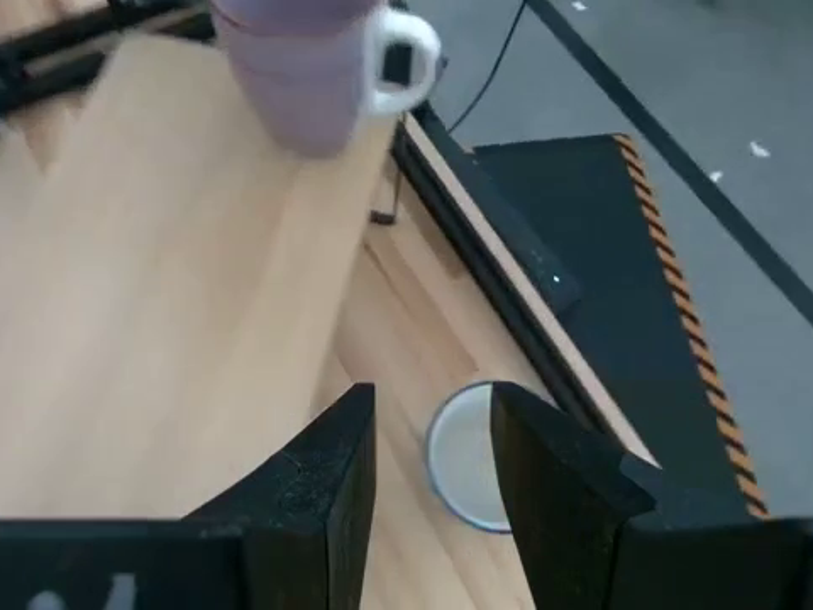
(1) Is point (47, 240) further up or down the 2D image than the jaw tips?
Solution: up
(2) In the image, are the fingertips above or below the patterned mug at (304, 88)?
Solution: below
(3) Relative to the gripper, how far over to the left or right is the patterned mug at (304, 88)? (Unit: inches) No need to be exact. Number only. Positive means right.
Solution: -2
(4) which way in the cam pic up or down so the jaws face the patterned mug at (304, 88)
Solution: up
